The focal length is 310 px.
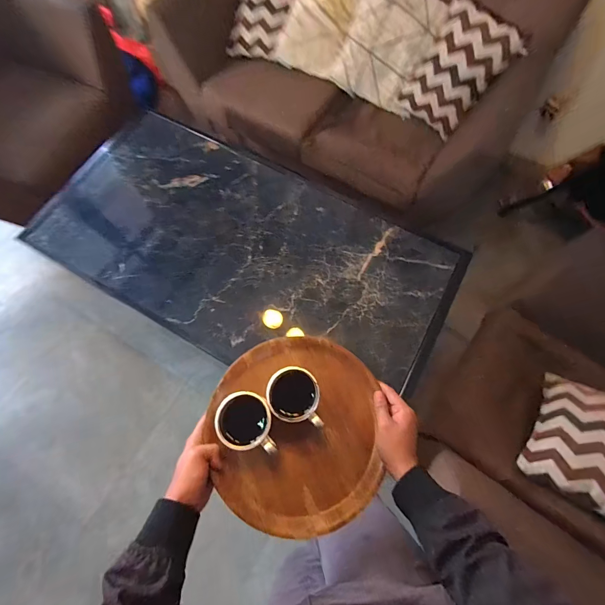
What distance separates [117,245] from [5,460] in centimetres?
111.3

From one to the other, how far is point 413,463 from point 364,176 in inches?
42.57

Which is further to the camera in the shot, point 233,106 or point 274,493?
point 233,106

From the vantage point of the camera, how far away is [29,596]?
1117mm

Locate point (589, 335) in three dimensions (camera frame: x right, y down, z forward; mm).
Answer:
(1115, 131, 1220)

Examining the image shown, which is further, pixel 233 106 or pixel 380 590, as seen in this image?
pixel 233 106

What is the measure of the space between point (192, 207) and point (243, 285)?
1.128ft

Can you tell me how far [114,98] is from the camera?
138.5 cm

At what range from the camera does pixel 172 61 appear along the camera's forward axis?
1341 millimetres

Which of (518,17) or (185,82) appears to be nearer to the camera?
(518,17)

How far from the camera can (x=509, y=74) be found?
1084 mm

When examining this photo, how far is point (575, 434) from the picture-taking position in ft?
2.730

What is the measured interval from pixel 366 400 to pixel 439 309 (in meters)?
0.484

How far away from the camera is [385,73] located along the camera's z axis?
4.024ft

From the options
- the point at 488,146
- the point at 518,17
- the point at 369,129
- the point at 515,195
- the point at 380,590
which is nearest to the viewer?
the point at 380,590

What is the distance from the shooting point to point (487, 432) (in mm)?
927

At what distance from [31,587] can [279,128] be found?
2.022 metres

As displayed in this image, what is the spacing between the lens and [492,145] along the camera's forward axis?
119.8 centimetres

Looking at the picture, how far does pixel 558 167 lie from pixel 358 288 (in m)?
1.171

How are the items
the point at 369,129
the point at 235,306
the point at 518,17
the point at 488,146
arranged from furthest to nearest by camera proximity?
the point at 369,129, the point at 488,146, the point at 518,17, the point at 235,306

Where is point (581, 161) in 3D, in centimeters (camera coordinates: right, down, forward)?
(113.0, -56.9, 126.9)

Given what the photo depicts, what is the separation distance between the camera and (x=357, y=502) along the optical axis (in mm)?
490

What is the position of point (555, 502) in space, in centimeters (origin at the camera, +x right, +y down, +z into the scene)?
(64.0, 50.7, 79.5)
